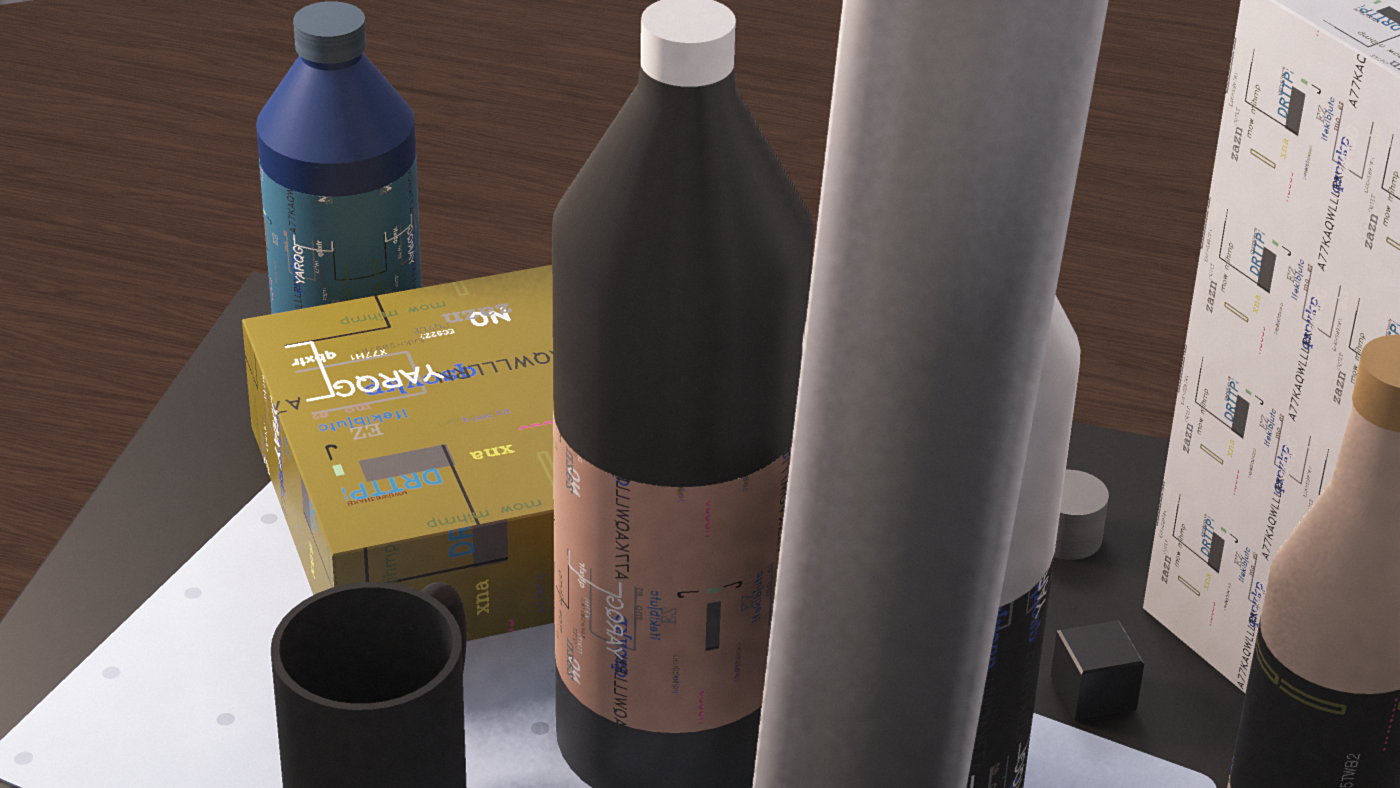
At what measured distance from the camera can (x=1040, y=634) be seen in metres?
0.935

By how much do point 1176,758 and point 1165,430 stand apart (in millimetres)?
1715

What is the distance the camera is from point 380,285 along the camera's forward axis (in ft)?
4.011

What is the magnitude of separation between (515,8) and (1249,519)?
243.9 cm

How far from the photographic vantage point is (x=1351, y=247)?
0.963 meters

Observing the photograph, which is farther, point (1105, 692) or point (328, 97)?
point (328, 97)

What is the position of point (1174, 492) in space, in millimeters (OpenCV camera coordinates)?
(187, 39, 1094)

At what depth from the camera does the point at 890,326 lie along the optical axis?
0.529m

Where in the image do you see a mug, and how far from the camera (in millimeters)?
(366,666), 1003 millimeters

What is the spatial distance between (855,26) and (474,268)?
2.464 metres

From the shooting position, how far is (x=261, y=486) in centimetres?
118.8

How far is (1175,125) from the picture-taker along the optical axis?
3223mm

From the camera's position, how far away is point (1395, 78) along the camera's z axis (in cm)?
91.8

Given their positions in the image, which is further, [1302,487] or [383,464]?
[383,464]

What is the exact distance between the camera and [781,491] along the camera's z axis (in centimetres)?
97.2

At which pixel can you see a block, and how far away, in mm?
(1097, 670), 1071 mm

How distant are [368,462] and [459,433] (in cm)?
4.0

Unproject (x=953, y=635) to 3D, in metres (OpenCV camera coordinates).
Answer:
(0.053, 0.050, 0.579)

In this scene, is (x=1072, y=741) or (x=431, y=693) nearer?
(x=431, y=693)
